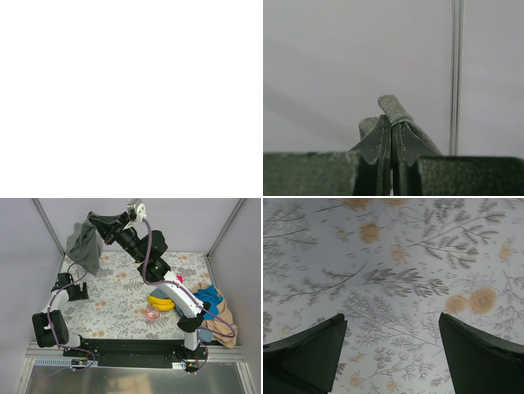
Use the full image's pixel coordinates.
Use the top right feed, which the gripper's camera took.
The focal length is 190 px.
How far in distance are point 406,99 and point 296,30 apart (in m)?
0.43

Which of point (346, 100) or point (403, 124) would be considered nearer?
point (403, 124)

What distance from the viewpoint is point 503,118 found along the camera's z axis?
2.064 feet

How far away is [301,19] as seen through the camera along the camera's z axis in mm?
600

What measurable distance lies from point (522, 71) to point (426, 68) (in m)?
0.30

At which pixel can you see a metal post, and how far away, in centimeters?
(455, 65), 70.4 centimeters

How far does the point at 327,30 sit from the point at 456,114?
0.57m

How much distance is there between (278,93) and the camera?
2.072 feet

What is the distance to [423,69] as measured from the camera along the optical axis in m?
0.70

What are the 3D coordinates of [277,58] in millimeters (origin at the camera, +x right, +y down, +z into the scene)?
(-374, -126, 613)

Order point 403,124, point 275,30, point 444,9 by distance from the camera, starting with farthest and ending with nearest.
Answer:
point 444,9 → point 275,30 → point 403,124

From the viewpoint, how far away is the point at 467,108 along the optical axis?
72.9 cm

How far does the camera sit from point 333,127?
0.67m

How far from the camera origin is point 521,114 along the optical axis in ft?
1.92

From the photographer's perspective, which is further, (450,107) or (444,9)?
(450,107)

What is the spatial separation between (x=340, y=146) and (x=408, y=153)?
66.0 cm

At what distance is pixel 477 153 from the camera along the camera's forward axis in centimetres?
73.3

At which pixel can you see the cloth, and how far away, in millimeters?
(395,108), 134 millimeters

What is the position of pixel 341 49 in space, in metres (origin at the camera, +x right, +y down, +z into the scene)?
(-0.172, -0.160, 0.631)
